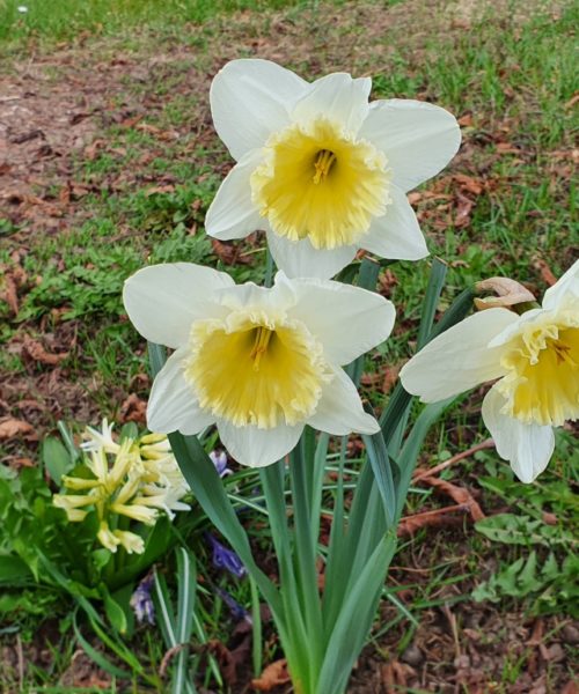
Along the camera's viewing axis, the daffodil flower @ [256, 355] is 0.414 m out.
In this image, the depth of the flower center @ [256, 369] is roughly 0.412 m.
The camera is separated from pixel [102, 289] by 0.886 m.
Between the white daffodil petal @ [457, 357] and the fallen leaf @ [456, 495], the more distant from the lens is the fallen leaf.
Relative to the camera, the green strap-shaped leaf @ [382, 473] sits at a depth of 0.434 m.
